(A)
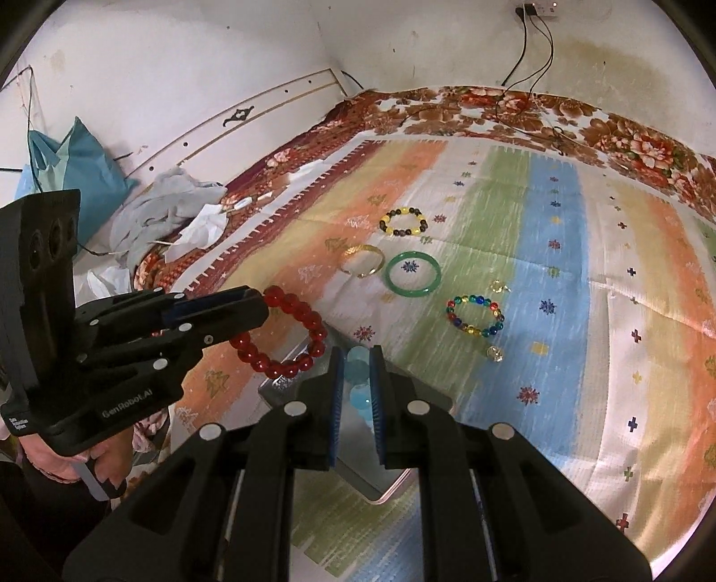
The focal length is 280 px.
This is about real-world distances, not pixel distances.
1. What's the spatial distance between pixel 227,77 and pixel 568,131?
48.0 in
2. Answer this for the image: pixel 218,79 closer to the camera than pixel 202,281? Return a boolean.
False
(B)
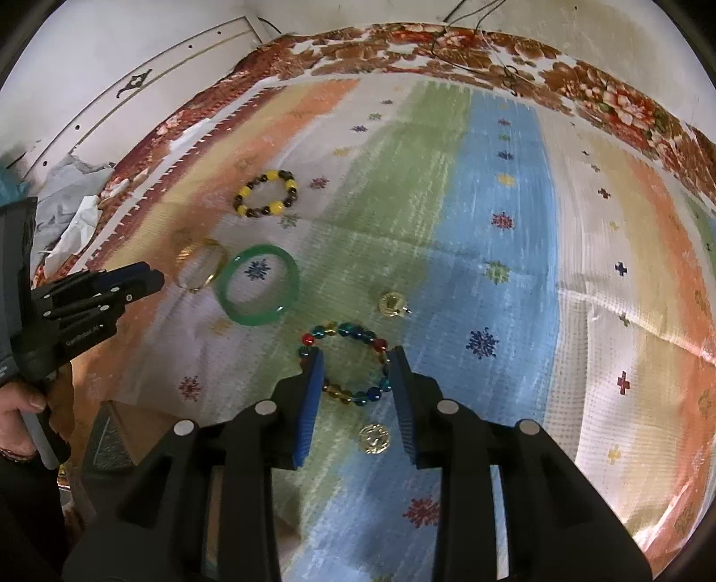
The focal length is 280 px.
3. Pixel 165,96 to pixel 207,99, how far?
8.9 in
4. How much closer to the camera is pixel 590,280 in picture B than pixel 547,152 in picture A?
13.1 in
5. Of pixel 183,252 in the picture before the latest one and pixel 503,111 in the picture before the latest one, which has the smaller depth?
Pixel 183,252 in the picture before the latest one
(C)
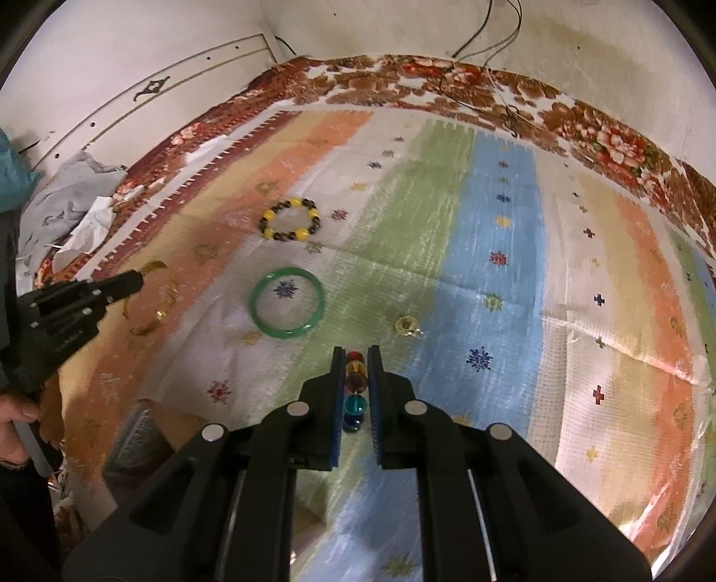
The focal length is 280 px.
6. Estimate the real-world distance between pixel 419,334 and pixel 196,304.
9.0 in
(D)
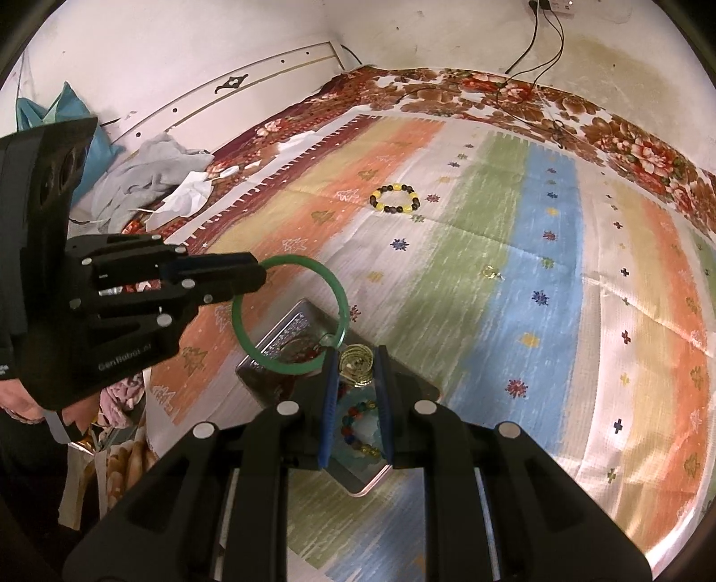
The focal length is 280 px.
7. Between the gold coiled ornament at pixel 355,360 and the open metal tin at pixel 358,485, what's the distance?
3.5 in
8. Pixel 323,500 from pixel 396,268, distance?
10.4 in
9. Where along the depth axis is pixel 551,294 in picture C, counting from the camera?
9.4 in
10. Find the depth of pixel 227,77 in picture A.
29.0 in
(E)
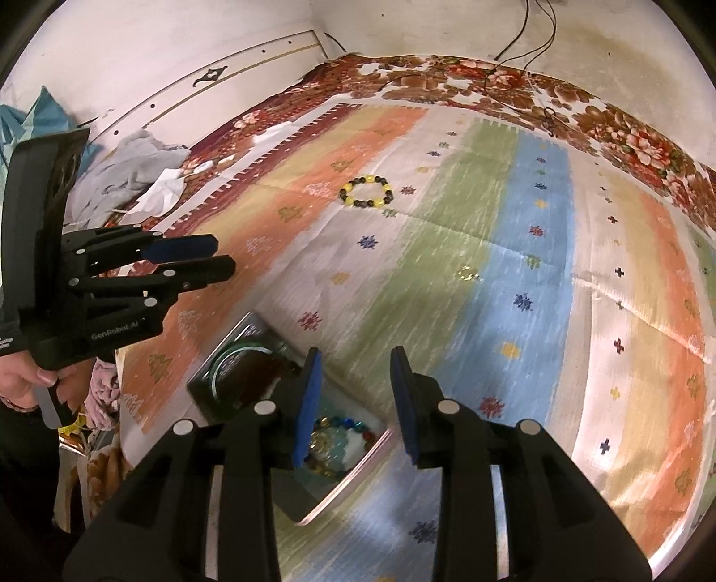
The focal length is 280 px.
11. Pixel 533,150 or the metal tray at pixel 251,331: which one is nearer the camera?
The metal tray at pixel 251,331
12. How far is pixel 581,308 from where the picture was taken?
9.1 in
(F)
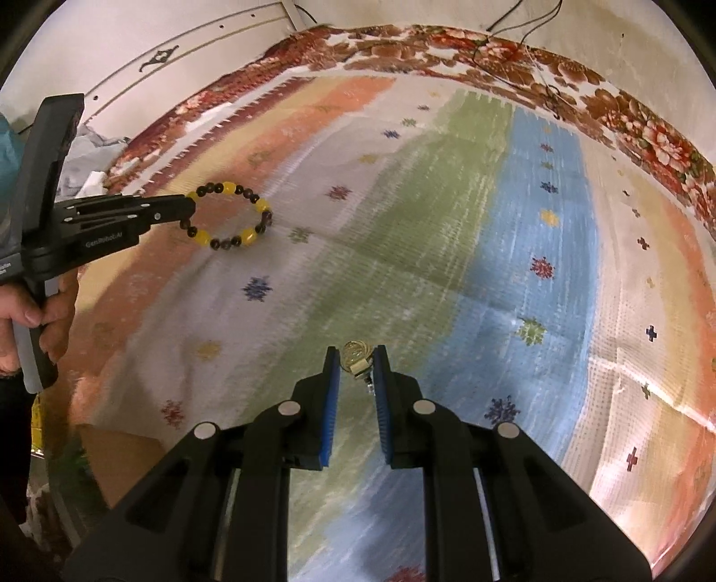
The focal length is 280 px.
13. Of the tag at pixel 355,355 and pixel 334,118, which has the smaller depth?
The tag at pixel 355,355
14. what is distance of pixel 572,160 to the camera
10.4 in
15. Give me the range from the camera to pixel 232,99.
18.2 in
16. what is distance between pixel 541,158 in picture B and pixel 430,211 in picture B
7.8 in
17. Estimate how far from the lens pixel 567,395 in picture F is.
5.2 in
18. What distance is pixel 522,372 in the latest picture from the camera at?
5.8 in
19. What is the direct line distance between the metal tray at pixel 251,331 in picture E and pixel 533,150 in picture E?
23.0 in
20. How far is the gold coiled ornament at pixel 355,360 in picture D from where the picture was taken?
4.9 in
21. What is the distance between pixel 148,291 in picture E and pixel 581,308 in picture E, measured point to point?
14.9 in
